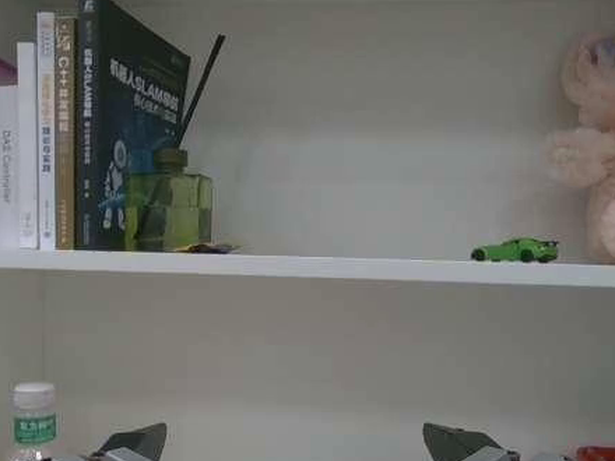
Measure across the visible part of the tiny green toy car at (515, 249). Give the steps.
True size: about 7.9 cm
Opposite edges: (473, 249), (558, 251)
Apparent size = sqrt((558 - 473)^2 + (251 - 249)^2) = 85 px
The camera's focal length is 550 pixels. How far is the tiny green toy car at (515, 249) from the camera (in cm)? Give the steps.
Distance = focal length * true size / apparent size = 550 * 7.9 / 85 = 51.1 cm
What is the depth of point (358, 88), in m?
0.698
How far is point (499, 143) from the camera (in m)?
0.685
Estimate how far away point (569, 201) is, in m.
0.682
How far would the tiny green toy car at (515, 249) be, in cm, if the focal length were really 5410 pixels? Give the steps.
Distance = focal length * true size / apparent size = 5410 * 7.9 / 85 = 502.8 cm
